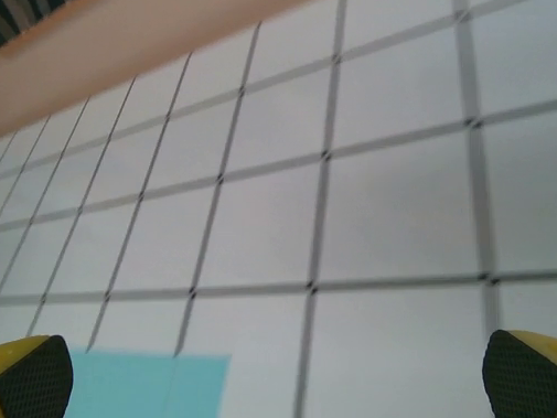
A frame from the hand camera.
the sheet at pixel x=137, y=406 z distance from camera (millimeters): 301
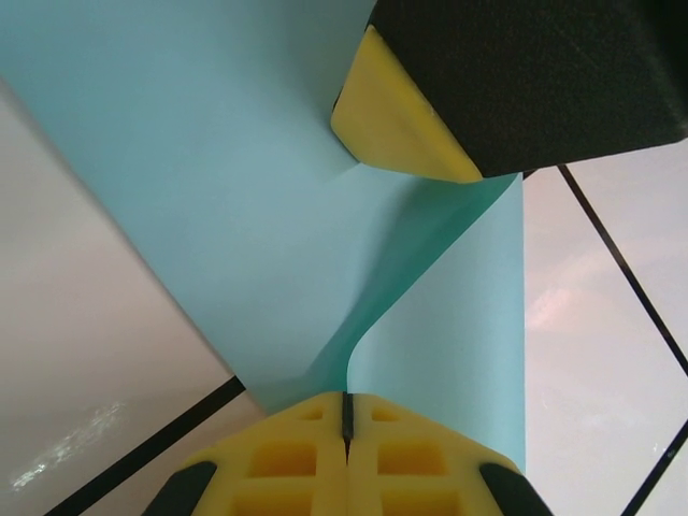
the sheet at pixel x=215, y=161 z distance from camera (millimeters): 102
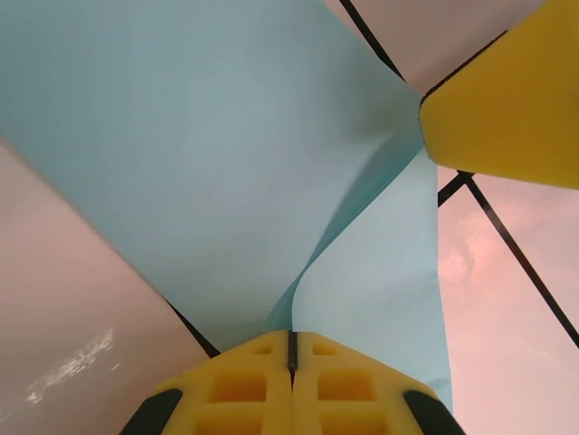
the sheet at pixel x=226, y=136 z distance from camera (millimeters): 103
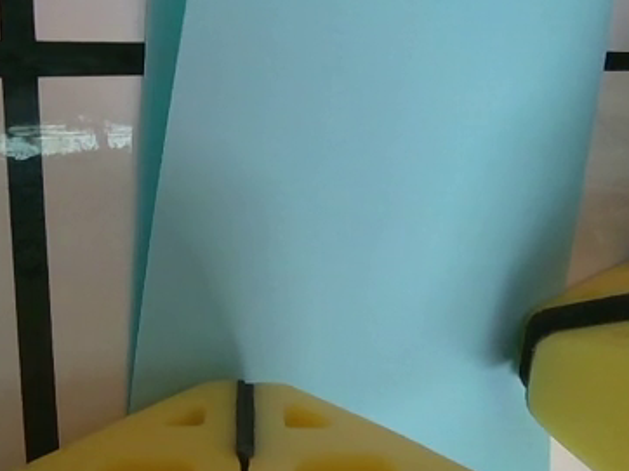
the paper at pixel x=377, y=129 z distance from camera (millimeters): 108
